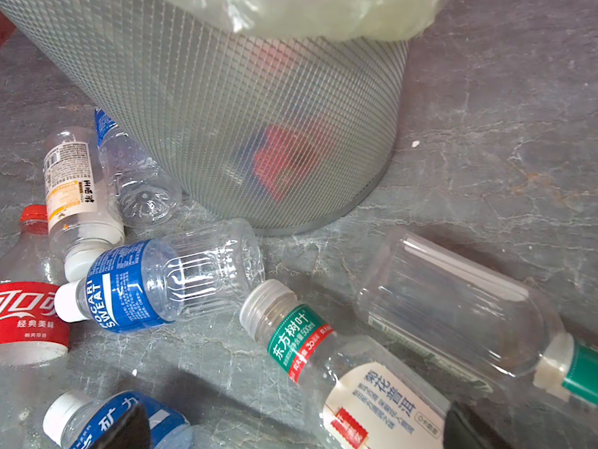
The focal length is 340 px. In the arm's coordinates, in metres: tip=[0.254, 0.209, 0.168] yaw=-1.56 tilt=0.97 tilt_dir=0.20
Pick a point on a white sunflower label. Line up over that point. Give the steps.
White sunflower label: at (376, 416)
Going straight down, the gripper lands at: (335, 421)
Offset right in the image ≈ 0.021 m
Offset up in the image ≈ 0.002 m
Image right, in the arm's axes = (cos(yaw), sin(yaw)) = (cos(-1.56), sin(-1.56)) = (0.011, -1.000)
Image up, in the arm's axes = (-sin(yaw), cos(yaw)) = (1.000, 0.011)
Move = offset right × image right + offset up × image up = 0.021 × (0.011, -1.000) + 0.002 × (1.000, 0.011) = (0.002, -0.021) m
Goal = tip + move = (0.254, 0.209) + (0.002, -0.021) = (0.256, 0.188) m
Distance to move = √(0.002² + (-0.021)²) = 0.021 m
Lined up already (within 0.02 m)? 0.021 ≥ 0.02, so no
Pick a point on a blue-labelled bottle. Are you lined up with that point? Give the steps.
Blue-labelled bottle: at (185, 275)
Going straight down, the gripper lands at: (335, 421)
Offset right in the image ≈ -0.098 m
Offset up in the image ≈ 0.083 m
Image right, in the arm's axes = (cos(yaw), sin(yaw)) = (cos(-1.56), sin(-1.56)) = (0.011, -1.000)
Image up, in the arm's axes = (-sin(yaw), cos(yaw)) = (1.000, 0.011)
Move = offset right × image right + offset up × image up = -0.098 × (0.011, -1.000) + 0.083 × (1.000, 0.011) = (0.082, 0.099) m
Goal = tip + move = (0.254, 0.209) + (0.082, 0.099) = (0.336, 0.308) m
Distance to move = √(0.082² + 0.099²) = 0.129 m
Lined up (within 0.02 m)? 0.129 ≥ 0.02, so no
